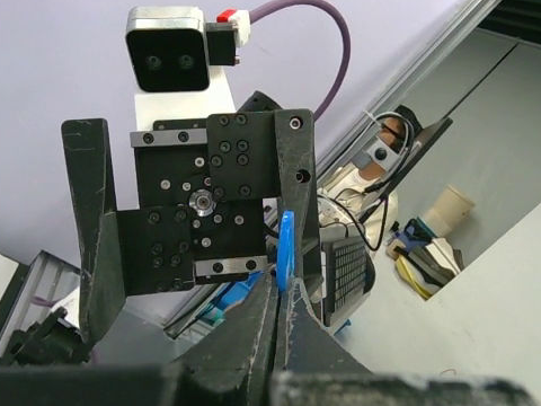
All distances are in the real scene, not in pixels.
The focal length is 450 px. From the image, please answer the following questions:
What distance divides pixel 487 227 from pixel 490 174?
1.488ft

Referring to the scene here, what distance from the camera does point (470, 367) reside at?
84.92 inches

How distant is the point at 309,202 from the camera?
0.768 ft

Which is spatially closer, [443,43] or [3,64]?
[3,64]

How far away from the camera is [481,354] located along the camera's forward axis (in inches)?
84.73

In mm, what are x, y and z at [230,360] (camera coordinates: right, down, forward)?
(-7, 28, 78)

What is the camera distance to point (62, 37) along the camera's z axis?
27.10 inches

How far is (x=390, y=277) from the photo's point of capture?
290.6 centimetres

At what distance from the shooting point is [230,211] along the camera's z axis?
27.2 cm

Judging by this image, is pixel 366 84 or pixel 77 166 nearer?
pixel 77 166

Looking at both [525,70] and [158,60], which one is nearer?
[158,60]

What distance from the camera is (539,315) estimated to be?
6.787 feet

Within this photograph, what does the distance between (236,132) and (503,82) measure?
12.681 feet

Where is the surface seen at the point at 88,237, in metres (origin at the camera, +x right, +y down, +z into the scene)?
(-0.085, 0.016, 0.211)

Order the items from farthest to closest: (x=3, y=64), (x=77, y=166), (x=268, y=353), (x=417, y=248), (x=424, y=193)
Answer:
(x=424, y=193)
(x=417, y=248)
(x=3, y=64)
(x=77, y=166)
(x=268, y=353)

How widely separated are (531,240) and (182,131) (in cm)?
258.6

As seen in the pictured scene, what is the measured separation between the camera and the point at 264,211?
0.278 m

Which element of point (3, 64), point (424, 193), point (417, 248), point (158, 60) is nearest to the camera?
point (158, 60)

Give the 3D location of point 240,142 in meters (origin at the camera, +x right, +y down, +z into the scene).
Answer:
(-0.017, -0.034, 0.261)

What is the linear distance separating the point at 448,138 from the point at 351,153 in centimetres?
306.3

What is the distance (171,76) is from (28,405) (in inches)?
9.93

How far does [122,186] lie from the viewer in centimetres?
81.0

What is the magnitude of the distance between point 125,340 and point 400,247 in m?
2.481
